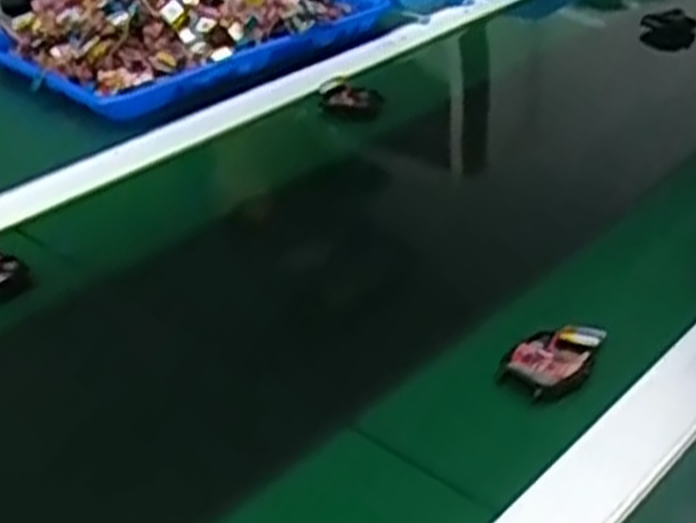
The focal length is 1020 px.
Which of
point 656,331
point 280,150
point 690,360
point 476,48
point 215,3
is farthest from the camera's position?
point 476,48

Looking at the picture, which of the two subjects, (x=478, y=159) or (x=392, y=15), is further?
(x=478, y=159)

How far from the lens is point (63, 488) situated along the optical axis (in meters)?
1.35

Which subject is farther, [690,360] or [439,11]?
[439,11]

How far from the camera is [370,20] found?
0.98m

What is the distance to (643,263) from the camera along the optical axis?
0.78 meters

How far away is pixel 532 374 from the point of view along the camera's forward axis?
0.52 meters

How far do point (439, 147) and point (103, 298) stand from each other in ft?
4.58

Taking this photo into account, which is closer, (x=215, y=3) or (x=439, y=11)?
(x=215, y=3)

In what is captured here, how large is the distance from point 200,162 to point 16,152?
611mm

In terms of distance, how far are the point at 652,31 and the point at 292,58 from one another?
35.4 cm

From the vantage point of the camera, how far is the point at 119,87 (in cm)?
82.4

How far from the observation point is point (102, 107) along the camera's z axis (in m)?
0.81

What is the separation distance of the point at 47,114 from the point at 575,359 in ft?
1.73

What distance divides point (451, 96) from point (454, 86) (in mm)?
27

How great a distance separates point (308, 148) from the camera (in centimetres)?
128.1

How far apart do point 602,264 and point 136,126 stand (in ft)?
1.28

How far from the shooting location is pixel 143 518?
1400 mm

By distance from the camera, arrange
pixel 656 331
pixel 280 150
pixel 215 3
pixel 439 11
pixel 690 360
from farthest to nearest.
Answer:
pixel 280 150 > pixel 439 11 > pixel 215 3 > pixel 656 331 > pixel 690 360

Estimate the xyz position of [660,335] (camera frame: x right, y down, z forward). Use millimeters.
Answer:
(250, 59, 809)

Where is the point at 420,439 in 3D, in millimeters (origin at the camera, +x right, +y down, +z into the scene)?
(35, 86, 494)

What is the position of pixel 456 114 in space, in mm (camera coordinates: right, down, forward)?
(267, -363, 2487)

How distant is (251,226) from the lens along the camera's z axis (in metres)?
1.55
